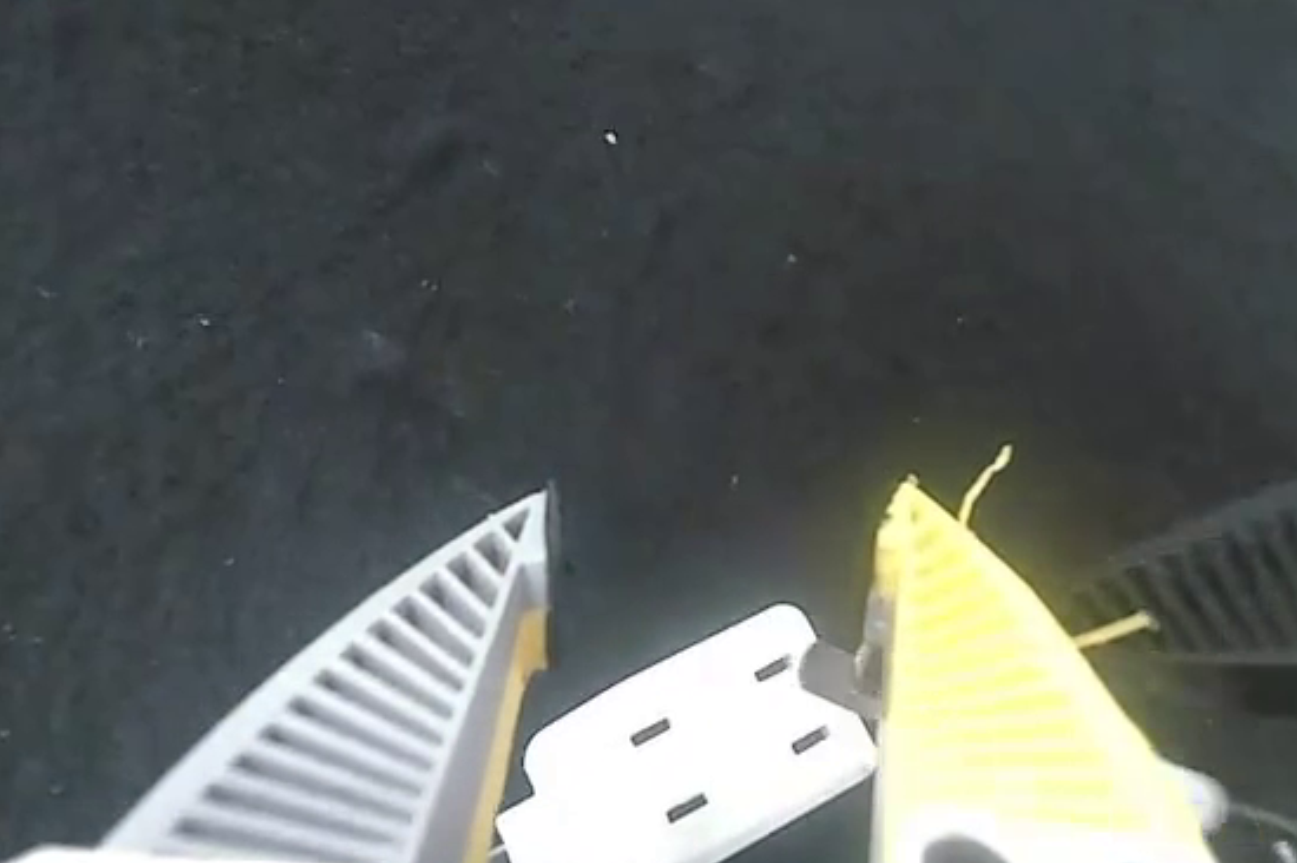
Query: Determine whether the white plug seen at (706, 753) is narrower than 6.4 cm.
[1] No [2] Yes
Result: [2]
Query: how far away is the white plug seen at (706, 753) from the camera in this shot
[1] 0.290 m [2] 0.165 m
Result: [2]
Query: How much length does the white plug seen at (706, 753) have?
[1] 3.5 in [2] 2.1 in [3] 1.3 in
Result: [2]
